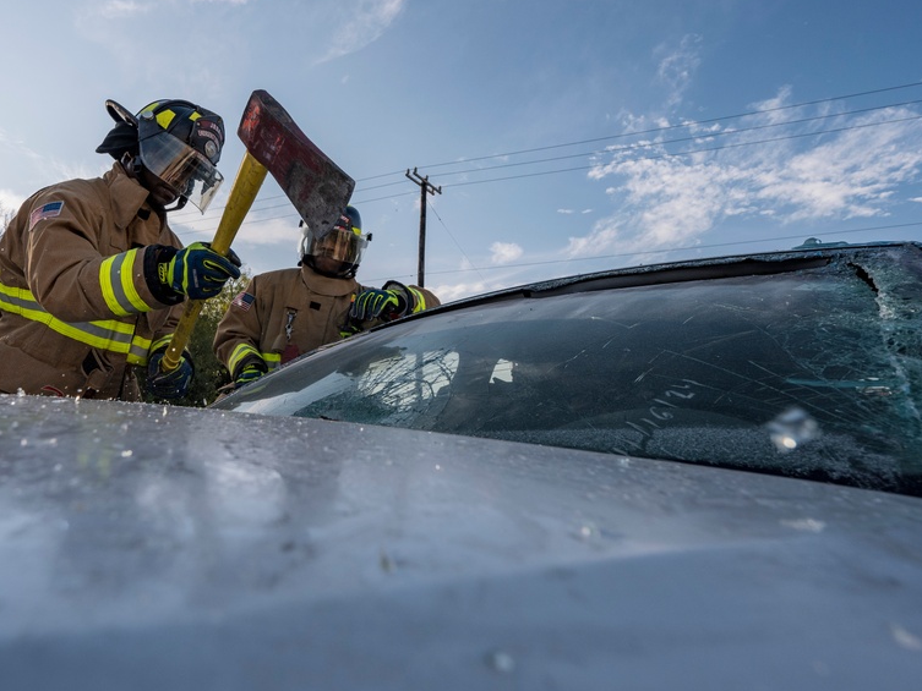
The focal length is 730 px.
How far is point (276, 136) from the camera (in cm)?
169.2
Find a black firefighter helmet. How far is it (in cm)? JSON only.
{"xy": [170, 146], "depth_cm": 206.0}
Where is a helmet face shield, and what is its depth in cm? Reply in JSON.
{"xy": [181, 168], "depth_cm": 206.9}
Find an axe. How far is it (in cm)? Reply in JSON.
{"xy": [290, 175], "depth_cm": 168.4}
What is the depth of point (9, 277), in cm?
193.0
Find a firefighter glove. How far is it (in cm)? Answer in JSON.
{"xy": [200, 272], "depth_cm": 165.6}
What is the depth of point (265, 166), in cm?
173.5
